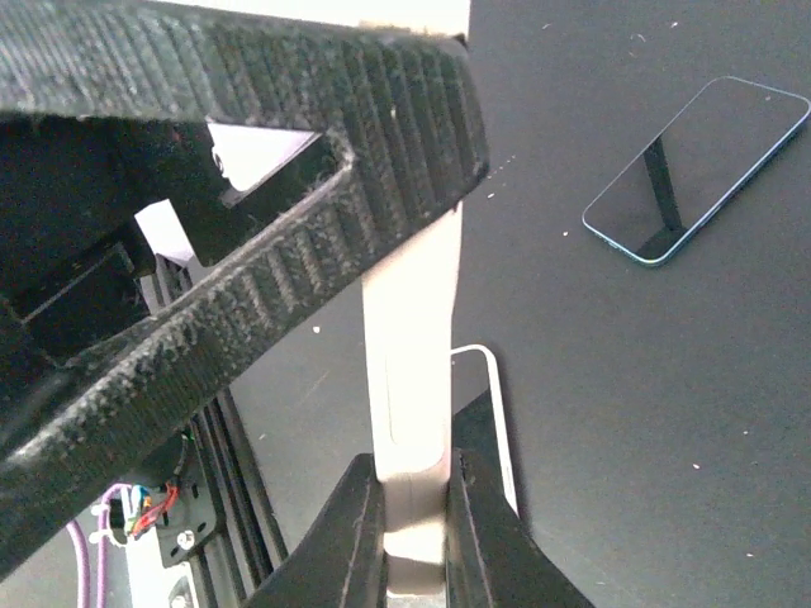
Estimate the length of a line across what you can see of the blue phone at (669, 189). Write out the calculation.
Physical size ≈ 14.9 cm
Edge pixels: (613, 246), (772, 88)
Size in pixels = √((772 − 613)² + (246 − 88)²) = 224 px
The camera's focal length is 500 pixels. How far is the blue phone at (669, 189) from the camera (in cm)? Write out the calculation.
Depth = focal length × physical size / size in pixels = 500 × 14.9 / 224 = 33.3 cm
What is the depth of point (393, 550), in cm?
8.2
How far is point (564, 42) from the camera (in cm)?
46.1
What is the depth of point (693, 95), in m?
0.371
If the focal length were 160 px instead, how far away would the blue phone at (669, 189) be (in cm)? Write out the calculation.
Depth = focal length × physical size / size in pixels = 160 × 14.9 / 224 = 10.6 cm
